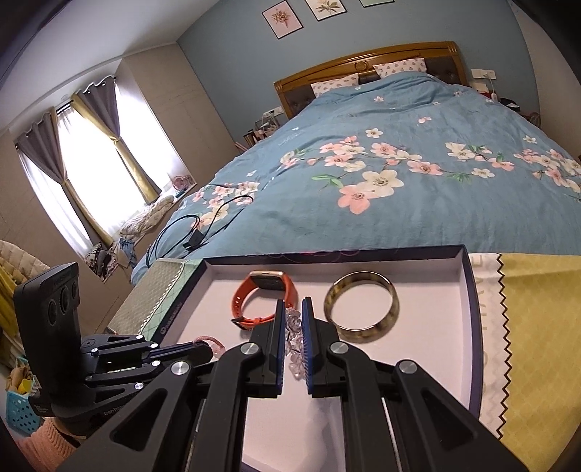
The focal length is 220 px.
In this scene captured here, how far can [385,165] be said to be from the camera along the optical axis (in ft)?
1.51

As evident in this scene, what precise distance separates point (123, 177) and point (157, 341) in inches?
100.98

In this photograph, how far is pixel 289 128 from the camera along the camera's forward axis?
134.6cm

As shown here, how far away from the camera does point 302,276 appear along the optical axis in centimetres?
22.5

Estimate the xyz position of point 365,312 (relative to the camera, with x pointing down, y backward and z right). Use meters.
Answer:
(0.050, -0.171, 0.060)

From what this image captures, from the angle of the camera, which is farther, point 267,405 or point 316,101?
point 316,101

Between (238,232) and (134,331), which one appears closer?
(134,331)

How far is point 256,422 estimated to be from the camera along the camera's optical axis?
135 mm

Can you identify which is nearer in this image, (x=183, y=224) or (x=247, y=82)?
(x=183, y=224)

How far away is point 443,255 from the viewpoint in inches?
5.88

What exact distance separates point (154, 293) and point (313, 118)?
144.6cm

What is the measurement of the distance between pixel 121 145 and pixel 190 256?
2249mm

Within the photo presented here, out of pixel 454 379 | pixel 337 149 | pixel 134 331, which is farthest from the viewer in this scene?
pixel 337 149

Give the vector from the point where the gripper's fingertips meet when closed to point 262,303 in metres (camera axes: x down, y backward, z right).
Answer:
(0.018, -0.097, -0.031)

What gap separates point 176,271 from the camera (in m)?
0.37

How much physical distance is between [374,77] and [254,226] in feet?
5.92

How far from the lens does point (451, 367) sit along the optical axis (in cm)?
10.7

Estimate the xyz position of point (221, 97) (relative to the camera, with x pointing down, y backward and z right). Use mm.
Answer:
(-1921, -2198, -879)

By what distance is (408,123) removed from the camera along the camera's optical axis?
2.237 ft

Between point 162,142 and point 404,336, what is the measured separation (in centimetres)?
270.6

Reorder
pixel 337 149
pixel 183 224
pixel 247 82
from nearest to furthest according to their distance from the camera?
1. pixel 337 149
2. pixel 183 224
3. pixel 247 82

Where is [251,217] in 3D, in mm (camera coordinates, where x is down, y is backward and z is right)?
(-79, -505, -93)

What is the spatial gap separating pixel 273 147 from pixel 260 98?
157.7 cm

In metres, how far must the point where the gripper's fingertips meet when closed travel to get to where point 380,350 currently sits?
0.07

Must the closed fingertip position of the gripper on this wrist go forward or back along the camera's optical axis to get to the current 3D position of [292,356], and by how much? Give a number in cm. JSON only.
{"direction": "forward", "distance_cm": 3.7}

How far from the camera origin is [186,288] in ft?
0.86

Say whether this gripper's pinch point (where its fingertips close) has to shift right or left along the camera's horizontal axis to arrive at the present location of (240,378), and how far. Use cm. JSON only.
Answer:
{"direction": "left", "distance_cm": 1.8}
